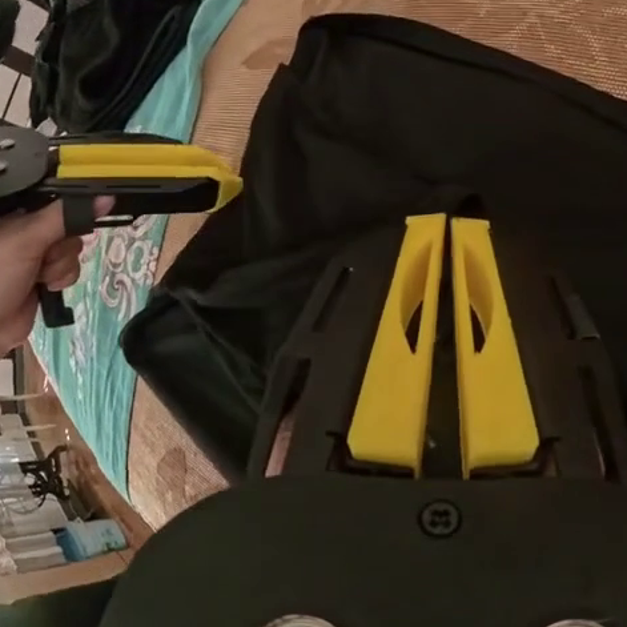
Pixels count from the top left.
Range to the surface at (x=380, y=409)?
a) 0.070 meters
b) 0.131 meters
a

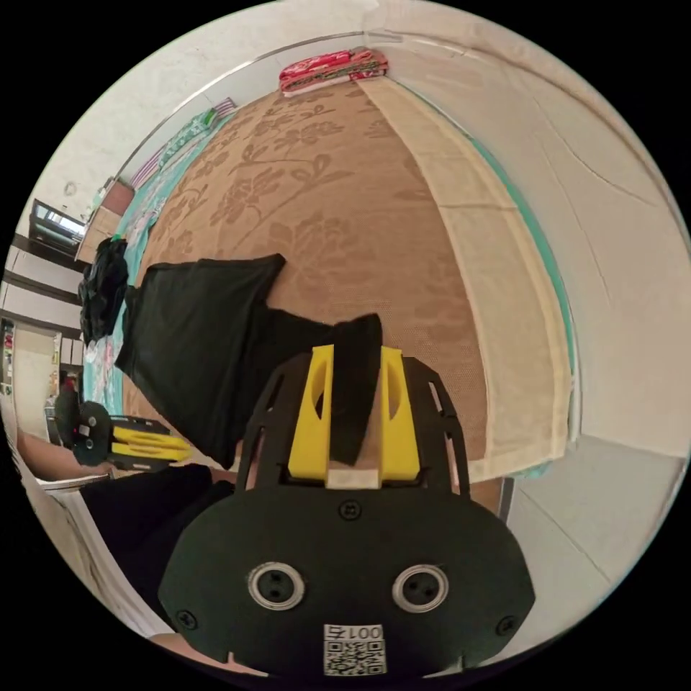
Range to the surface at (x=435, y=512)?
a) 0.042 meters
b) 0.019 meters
a

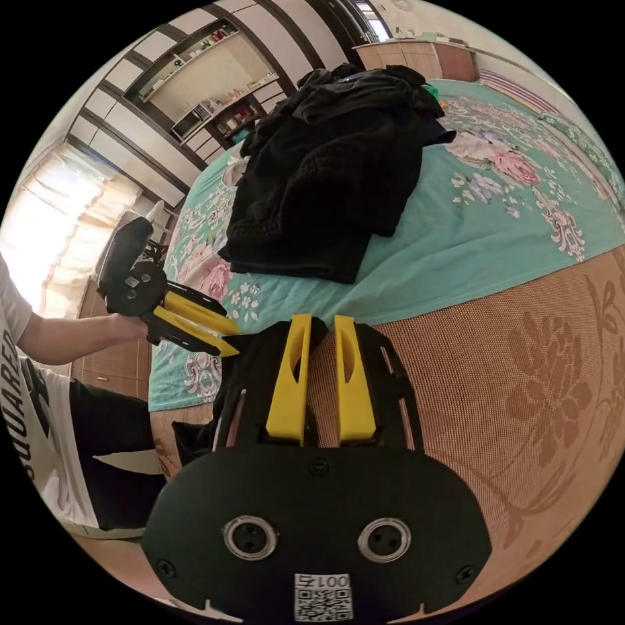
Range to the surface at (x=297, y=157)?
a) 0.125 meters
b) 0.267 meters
b

